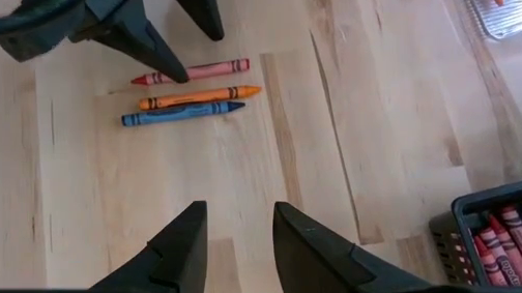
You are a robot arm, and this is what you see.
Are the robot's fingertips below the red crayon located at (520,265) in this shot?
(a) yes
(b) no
b
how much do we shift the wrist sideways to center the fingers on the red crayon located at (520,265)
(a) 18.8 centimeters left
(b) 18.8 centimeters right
b
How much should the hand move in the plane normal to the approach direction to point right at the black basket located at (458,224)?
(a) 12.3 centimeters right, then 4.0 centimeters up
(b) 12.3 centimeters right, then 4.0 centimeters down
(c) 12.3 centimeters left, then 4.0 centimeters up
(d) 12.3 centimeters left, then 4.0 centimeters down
b
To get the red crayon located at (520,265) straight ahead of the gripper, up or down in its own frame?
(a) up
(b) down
b
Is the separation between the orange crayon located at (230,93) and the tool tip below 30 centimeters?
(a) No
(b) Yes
b
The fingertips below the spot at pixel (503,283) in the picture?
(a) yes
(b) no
b
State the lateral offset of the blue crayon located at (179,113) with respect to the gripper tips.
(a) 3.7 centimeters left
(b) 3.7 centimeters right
a
